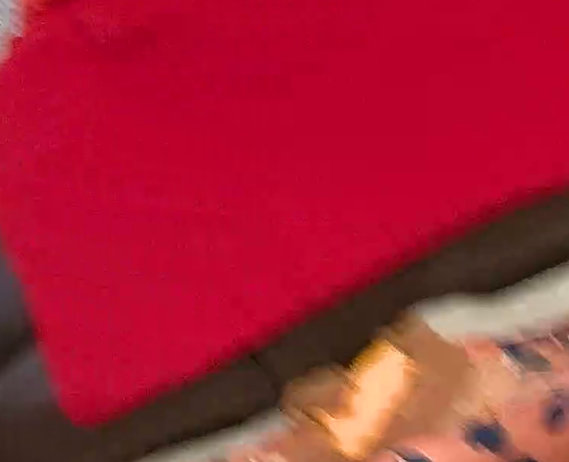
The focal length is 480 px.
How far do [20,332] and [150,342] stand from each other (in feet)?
0.675

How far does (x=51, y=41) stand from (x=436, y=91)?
0.396 m

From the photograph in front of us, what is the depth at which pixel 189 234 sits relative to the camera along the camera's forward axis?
1.237 feet

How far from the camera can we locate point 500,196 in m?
0.286

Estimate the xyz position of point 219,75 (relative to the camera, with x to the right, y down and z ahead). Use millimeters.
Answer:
(-50, -129, 369)

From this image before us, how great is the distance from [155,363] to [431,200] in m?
0.264

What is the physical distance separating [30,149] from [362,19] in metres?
0.355

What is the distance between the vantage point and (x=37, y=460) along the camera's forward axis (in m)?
0.463

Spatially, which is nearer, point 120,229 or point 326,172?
point 326,172

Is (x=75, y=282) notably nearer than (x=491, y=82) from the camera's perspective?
No

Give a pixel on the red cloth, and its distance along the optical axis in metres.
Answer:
(372, 86), 0.320 metres

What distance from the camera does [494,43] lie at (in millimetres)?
287

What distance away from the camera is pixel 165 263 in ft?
1.264

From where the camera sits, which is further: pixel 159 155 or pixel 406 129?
pixel 159 155

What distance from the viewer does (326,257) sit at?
0.331 metres

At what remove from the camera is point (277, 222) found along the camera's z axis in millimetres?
347

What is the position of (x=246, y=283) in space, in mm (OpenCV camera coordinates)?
(-29, 40, 357)

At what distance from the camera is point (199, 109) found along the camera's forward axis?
376mm
